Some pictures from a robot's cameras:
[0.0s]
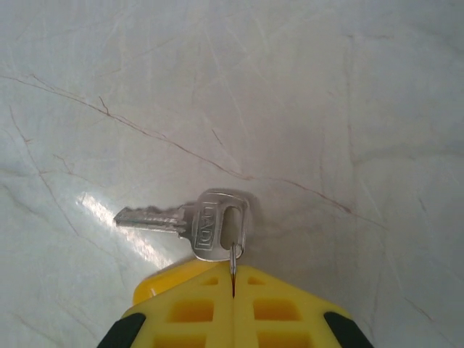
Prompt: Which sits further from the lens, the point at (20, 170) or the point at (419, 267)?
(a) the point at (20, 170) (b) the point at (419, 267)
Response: a

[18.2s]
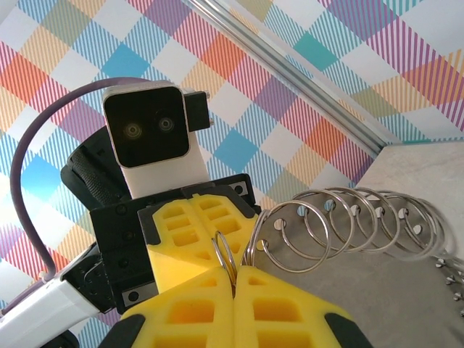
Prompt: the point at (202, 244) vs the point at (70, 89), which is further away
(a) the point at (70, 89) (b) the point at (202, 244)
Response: a

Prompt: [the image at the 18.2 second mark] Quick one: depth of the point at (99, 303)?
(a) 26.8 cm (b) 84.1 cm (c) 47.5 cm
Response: a

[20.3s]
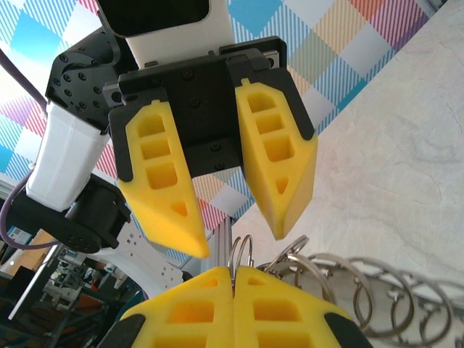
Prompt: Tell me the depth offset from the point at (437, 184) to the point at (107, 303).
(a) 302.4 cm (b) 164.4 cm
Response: a

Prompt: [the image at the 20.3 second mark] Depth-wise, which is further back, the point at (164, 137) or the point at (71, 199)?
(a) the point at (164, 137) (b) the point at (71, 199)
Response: b

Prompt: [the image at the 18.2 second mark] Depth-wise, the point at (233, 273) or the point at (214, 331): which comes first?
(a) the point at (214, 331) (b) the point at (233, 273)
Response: a

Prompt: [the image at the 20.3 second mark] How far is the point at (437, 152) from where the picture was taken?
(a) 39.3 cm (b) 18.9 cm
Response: a

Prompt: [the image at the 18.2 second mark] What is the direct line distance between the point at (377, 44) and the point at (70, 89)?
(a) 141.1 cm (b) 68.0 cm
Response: b

